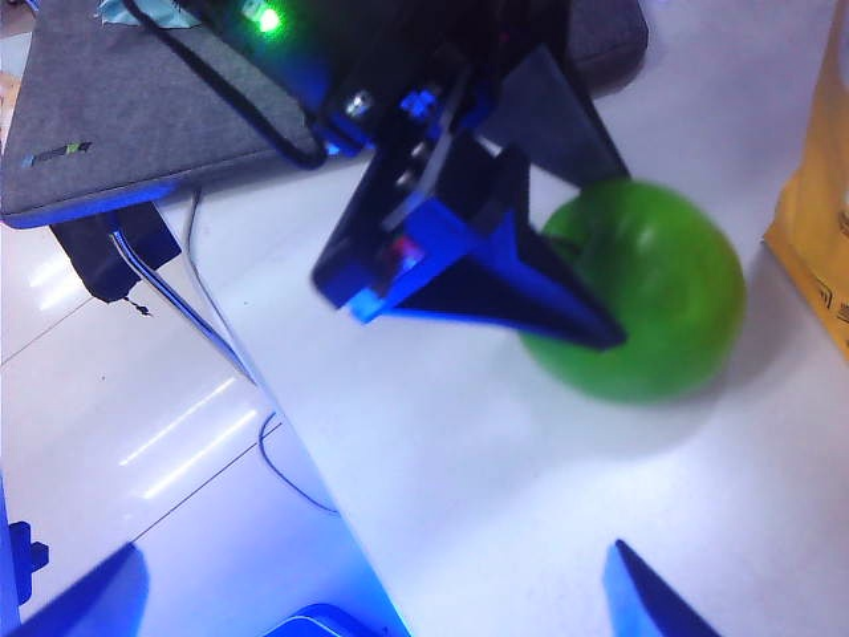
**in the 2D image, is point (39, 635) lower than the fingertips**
Yes

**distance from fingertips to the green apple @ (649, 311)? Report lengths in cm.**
About 13.9 cm

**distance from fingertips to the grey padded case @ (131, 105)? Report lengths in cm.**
About 38.9 cm

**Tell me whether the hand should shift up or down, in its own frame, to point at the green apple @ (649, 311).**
Down

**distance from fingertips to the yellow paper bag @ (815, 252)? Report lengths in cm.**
About 19.4 cm

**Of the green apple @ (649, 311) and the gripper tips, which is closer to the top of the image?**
The green apple @ (649, 311)

